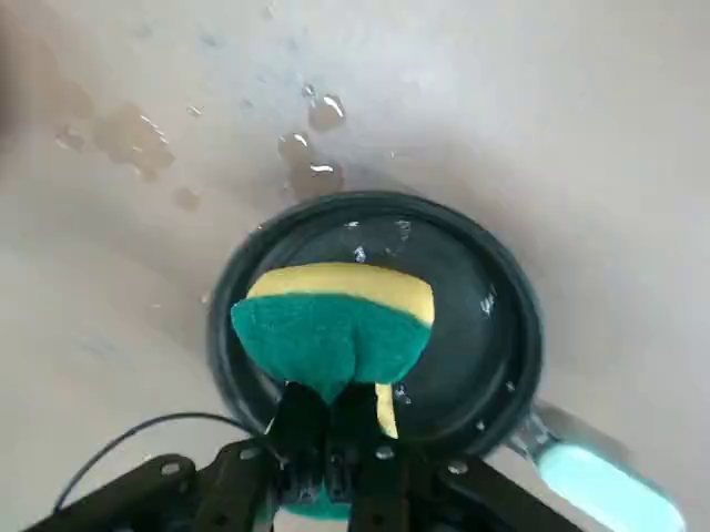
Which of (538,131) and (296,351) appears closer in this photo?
(296,351)

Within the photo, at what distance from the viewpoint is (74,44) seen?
20.7cm

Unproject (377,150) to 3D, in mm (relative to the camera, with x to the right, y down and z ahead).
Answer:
(9, -58, 206)

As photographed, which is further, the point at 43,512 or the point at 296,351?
the point at 43,512

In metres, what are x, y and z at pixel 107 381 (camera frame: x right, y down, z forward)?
(-0.160, 0.071, 0.271)

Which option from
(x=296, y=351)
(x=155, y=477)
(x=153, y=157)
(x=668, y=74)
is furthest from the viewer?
(x=153, y=157)

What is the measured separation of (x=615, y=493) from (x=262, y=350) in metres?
0.18

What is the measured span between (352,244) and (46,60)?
0.18 m

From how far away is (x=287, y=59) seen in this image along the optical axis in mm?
197

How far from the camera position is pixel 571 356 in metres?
0.23

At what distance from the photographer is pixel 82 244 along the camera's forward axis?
241mm

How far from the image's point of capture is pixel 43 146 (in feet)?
0.74

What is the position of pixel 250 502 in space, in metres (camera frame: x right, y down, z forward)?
(-0.022, 0.047, 0.086)

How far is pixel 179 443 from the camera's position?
0.28 meters

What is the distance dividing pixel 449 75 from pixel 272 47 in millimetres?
82

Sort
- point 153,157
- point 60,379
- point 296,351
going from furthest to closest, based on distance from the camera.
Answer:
point 60,379, point 153,157, point 296,351

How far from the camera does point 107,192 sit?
9.02 inches

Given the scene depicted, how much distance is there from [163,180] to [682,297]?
0.27m

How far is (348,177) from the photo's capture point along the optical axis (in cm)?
21.2

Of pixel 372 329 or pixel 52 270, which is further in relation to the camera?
pixel 52 270

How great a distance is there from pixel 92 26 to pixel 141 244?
0.354 feet

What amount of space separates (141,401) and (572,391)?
26.0 centimetres

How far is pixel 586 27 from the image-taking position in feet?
0.59
